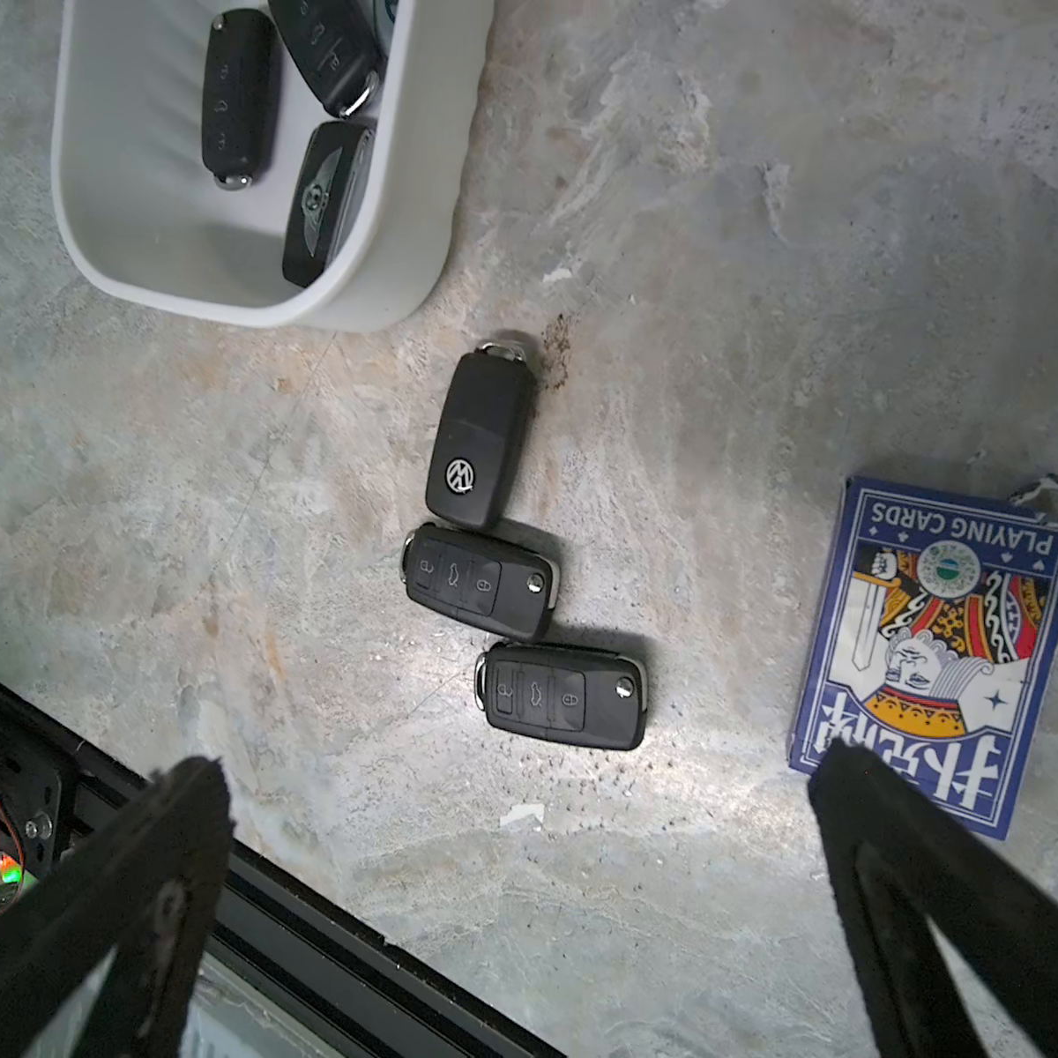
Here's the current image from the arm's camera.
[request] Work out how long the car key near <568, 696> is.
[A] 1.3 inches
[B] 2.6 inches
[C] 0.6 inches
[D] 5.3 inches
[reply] B
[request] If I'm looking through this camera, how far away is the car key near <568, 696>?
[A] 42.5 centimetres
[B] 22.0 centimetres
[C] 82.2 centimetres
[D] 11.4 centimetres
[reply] B
